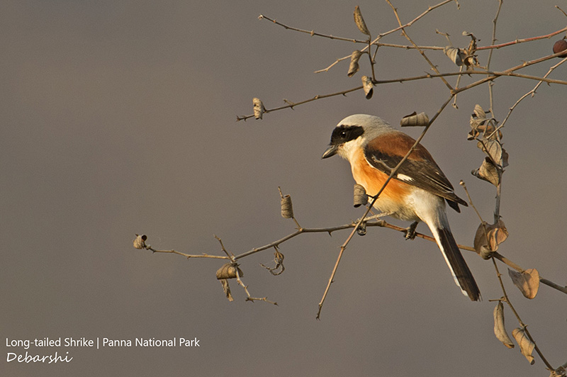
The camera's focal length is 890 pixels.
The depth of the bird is 64.6 centimetres.
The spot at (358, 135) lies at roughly 70.6 centimetres from the camera.
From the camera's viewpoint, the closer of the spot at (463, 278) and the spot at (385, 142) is the spot at (463, 278).
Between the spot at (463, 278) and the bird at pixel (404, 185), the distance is 9.5 centimetres.
